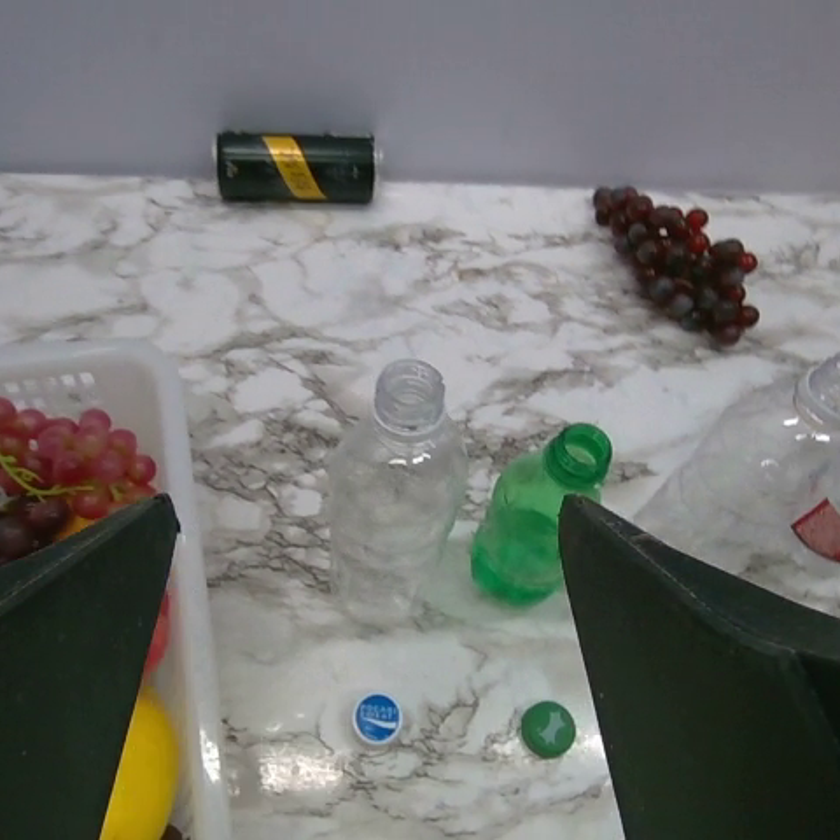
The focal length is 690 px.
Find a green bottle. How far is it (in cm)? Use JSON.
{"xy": [515, 555], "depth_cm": 37.3}
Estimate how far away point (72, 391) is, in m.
0.401
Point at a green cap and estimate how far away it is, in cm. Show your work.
Location: (546, 725)
Endpoints: (529, 710), (567, 748)
Apparent size = sqrt((567 - 529)^2 + (748 - 710)^2) = 54 px
Physical size: about 2.9 cm
Distance = focal length * physical size / apparent size = 690 * 2.9 / 54 = 37.1 cm
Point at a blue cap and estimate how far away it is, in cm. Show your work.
Location: (378, 718)
Endpoints: (352, 719), (401, 719)
Apparent size = 401 - 352 = 49 px
Physical size: about 2.7 cm
Distance = focal length * physical size / apparent size = 690 * 2.7 / 49 = 38.0 cm
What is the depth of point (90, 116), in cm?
59.4
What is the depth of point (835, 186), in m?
0.709
